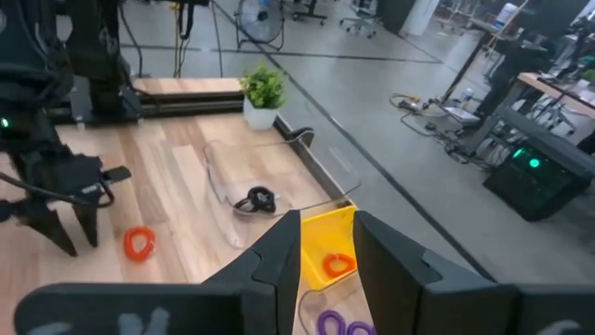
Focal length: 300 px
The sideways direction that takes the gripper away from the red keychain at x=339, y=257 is left.
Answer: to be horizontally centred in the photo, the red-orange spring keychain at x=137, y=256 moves right.
